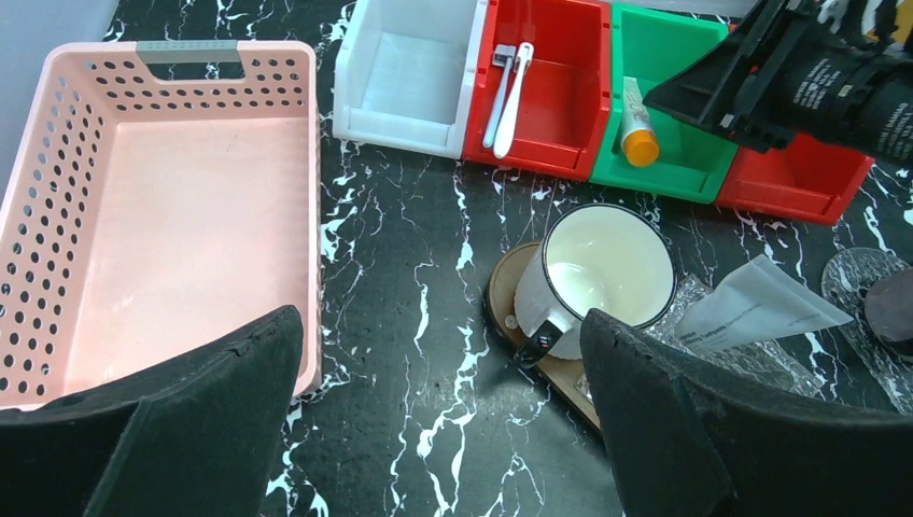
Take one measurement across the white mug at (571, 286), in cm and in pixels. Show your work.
Physical size ≈ 11.3 cm
Edges: (516, 313), (662, 242)
Apparent size = √((662 − 516)² + (313 − 242)²) = 162 px
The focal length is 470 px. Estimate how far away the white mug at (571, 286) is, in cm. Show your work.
Distance = focal length × physical size / apparent size = 470 × 11.3 / 162 = 32.8 cm
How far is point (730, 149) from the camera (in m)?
0.409
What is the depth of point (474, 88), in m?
0.399
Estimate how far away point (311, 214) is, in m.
0.332
